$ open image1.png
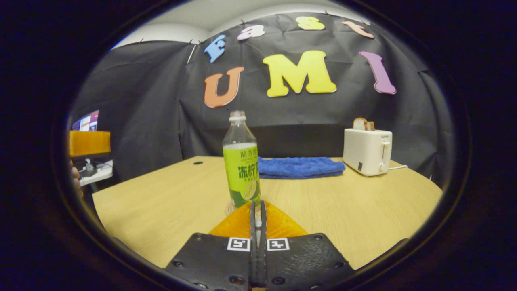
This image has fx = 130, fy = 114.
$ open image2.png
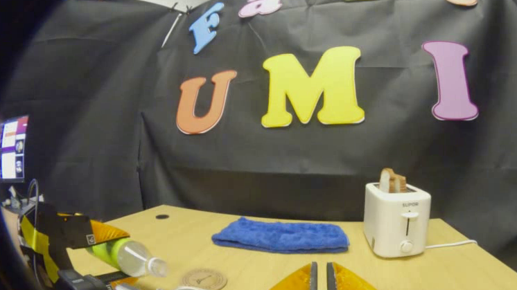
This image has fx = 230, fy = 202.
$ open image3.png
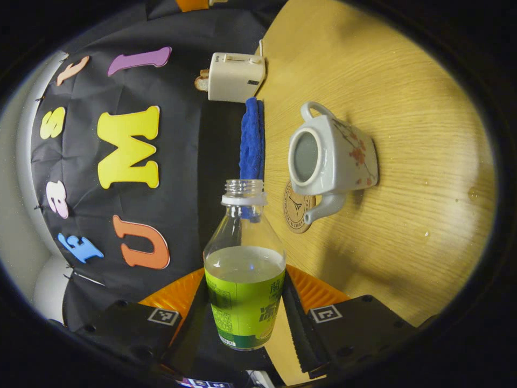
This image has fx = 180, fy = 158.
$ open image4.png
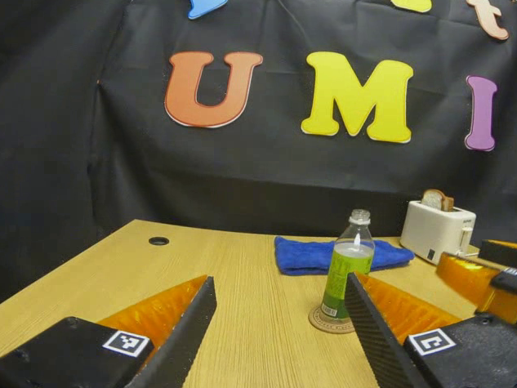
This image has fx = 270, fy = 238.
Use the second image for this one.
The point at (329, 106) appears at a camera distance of 26 in.
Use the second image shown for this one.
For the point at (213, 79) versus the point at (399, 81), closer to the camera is the point at (399, 81).
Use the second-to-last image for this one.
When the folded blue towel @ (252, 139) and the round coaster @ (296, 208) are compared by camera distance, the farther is the folded blue towel.
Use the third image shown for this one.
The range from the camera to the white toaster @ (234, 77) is 14 in.
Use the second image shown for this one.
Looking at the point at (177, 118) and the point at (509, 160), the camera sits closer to the point at (509, 160).
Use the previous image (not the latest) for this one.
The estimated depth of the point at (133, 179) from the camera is 21 in.
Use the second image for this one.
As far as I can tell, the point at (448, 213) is 18 in from the camera.
